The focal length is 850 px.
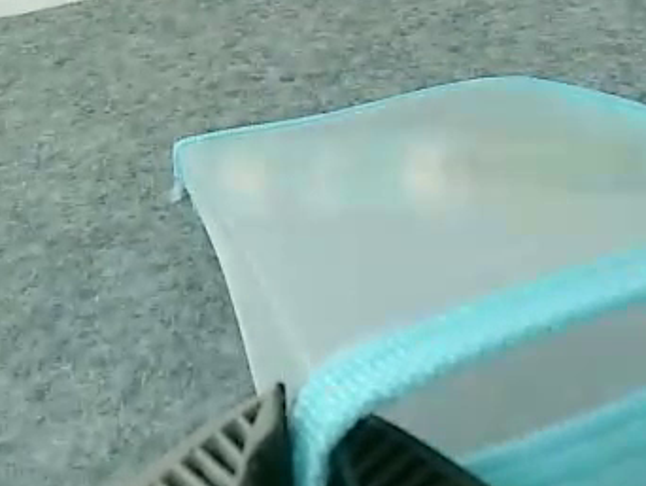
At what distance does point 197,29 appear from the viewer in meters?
0.394

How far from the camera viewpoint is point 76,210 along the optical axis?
0.320 meters

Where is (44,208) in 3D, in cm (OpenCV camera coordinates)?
(-10.3, -1.2, 32.4)

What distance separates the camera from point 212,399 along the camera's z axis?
249 millimetres

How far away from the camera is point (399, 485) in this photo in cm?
10.2

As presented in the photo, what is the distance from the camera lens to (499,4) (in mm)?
367

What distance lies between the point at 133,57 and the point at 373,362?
304mm

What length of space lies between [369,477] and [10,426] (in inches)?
7.14

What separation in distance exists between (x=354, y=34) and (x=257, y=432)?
280 mm

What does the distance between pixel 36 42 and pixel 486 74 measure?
0.698 ft

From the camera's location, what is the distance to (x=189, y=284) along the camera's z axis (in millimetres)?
284

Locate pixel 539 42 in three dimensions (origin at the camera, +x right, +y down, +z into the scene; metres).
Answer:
(0.087, -0.081, 0.342)

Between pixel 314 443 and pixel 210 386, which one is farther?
pixel 210 386

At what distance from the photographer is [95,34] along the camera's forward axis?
15.97 inches

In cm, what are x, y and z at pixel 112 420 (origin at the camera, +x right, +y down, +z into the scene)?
(-6.1, 5.2, 25.1)

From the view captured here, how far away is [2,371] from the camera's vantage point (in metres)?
0.272

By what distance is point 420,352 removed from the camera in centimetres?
11.3

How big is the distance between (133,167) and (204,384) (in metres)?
0.112

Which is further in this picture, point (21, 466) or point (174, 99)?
point (174, 99)

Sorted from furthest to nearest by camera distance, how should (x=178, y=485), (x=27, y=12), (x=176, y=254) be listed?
(x=27, y=12), (x=176, y=254), (x=178, y=485)

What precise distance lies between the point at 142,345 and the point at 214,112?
11.5 cm

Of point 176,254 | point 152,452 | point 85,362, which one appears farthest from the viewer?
point 176,254
